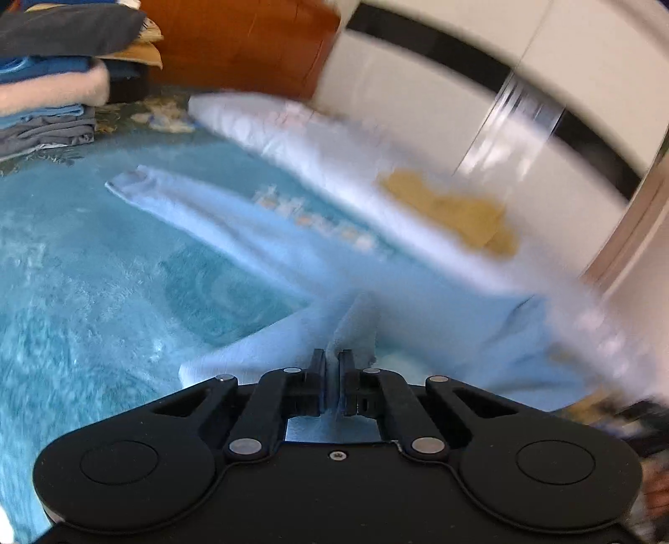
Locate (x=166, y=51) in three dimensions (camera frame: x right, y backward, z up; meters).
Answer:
(-0.556, -0.686, 0.734)

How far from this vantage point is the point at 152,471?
4.6cm

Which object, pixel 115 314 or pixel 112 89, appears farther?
pixel 112 89

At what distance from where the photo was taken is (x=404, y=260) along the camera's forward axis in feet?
1.61

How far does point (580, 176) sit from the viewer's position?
132.2cm

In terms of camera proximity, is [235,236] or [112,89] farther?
[112,89]

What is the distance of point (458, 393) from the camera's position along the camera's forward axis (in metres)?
0.09

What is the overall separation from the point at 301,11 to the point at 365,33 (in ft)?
2.17

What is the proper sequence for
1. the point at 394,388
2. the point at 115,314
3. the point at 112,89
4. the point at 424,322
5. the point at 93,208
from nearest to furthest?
1. the point at 394,388
2. the point at 115,314
3. the point at 93,208
4. the point at 424,322
5. the point at 112,89

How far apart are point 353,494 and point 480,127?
6.180 feet

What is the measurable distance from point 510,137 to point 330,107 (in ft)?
3.71

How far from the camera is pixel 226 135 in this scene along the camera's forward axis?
0.58 metres

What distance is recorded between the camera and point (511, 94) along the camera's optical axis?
1338 millimetres

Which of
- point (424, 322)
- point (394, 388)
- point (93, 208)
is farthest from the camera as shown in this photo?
point (424, 322)

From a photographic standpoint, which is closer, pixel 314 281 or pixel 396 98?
pixel 314 281

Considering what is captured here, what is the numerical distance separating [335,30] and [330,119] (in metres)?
0.80

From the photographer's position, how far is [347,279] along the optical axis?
1.235 feet

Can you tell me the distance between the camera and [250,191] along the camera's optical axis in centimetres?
45.7

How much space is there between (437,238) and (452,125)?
1.41 meters

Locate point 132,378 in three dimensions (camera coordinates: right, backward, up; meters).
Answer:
(-0.134, -0.163, -0.064)

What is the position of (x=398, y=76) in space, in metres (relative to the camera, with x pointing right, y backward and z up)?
(0.352, -1.567, 1.215)

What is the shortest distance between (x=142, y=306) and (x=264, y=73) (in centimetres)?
134.9

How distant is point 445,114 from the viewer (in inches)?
61.10
